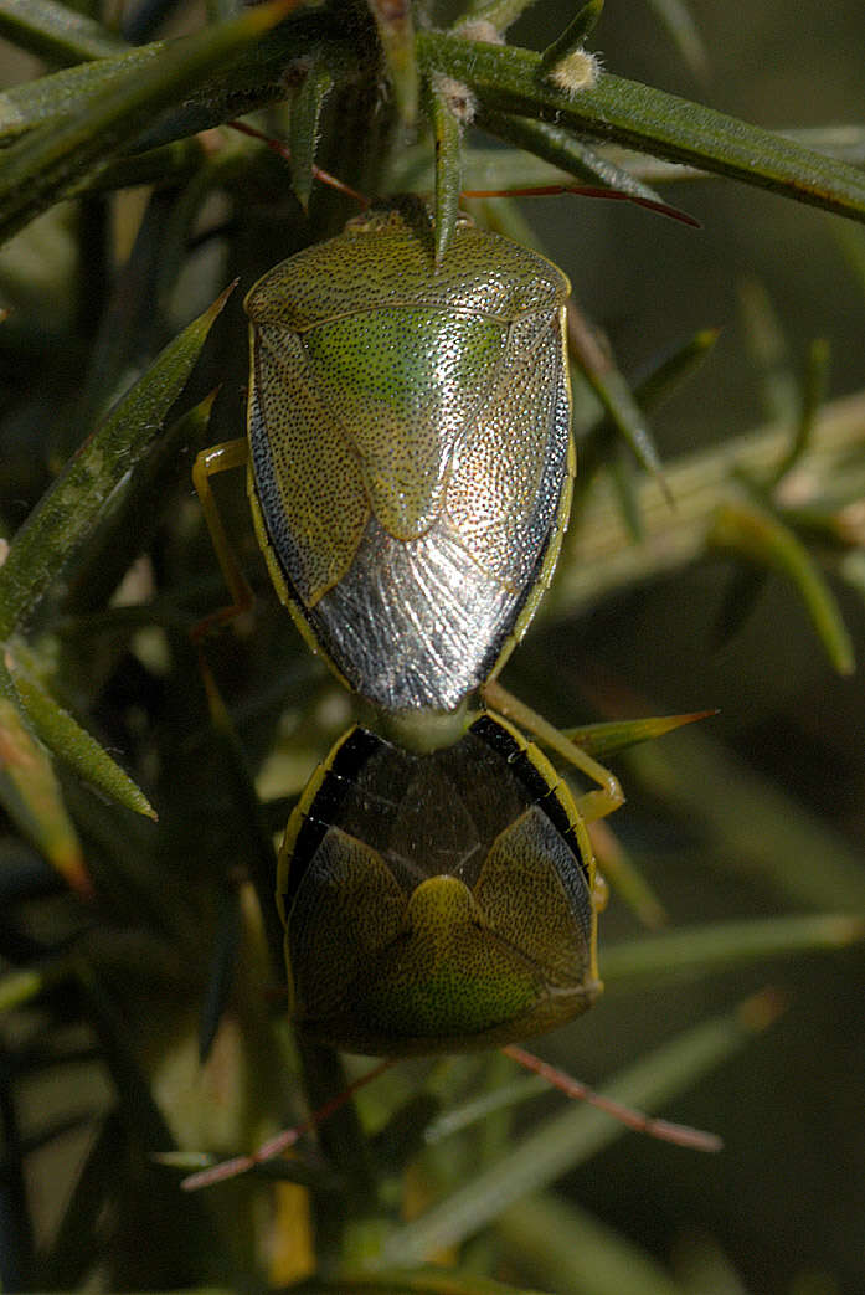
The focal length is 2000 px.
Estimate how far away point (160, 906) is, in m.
0.047
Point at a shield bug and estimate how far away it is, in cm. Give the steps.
Location: (406, 452)
Endpoints: (406, 709), (410, 200)
Size in the image = √((410 - 406)² + (709 - 200)²) = 509 px
Real size ≈ 1.1 cm
Depth = focal length × real size / size in the image = 2000 × 1.1 / 509 = 4.3 cm
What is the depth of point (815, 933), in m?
0.054
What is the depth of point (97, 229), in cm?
4.9
